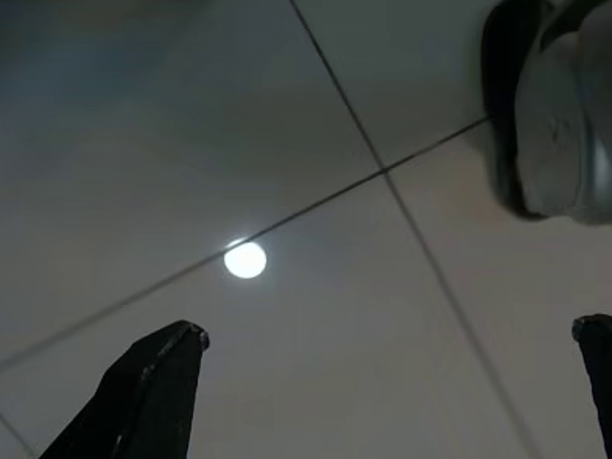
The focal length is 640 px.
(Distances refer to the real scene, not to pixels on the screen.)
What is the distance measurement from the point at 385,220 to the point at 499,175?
4.38 inches

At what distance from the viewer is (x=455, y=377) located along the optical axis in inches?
25.79

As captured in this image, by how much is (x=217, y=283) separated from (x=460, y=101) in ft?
0.955

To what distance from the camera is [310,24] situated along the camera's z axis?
1.794ft

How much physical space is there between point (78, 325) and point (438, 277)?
1.263 ft

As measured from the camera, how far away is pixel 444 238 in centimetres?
60.3

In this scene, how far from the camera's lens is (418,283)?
2.031 feet

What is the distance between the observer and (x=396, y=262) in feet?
2.011

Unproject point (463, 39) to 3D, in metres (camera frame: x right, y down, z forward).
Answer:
(0.132, -0.159, 0.534)

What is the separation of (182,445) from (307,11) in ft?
1.626

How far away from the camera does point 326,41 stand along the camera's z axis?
1.809 feet

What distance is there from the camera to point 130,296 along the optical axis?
2.185ft

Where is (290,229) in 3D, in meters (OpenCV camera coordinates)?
(-0.015, 0.000, 0.611)

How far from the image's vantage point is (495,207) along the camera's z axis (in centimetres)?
58.6

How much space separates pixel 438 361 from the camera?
2.131 ft

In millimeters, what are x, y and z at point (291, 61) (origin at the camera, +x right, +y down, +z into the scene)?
(-12, -147, 563)

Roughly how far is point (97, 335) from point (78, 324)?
23mm

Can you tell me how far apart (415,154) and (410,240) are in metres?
0.084
